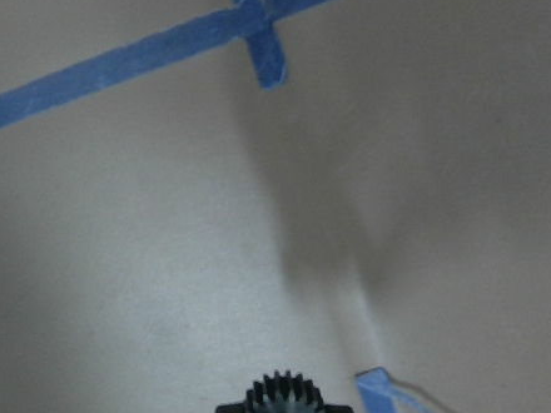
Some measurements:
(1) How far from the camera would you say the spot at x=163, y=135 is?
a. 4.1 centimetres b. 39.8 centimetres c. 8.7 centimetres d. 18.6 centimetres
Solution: d
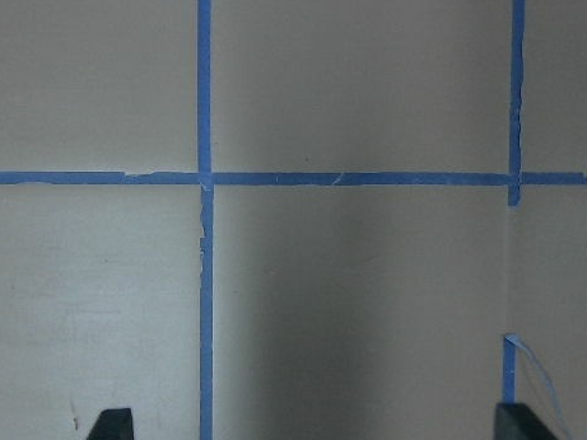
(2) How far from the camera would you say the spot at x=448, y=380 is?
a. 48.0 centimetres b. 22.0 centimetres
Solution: a
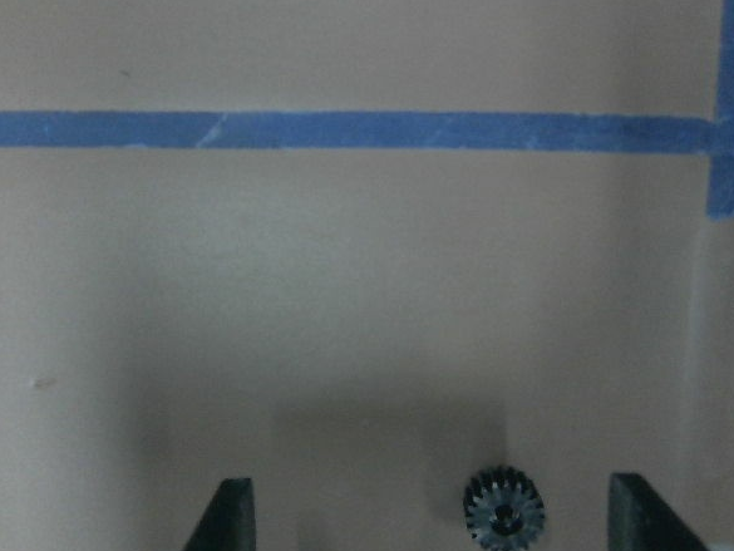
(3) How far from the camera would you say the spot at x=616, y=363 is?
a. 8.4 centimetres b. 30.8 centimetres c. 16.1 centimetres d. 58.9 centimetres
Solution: c
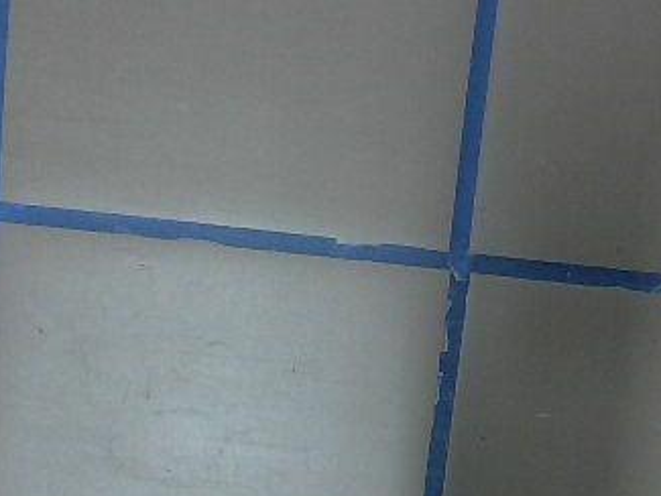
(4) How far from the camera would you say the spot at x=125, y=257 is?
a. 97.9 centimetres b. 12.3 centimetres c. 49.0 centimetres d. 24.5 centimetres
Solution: c
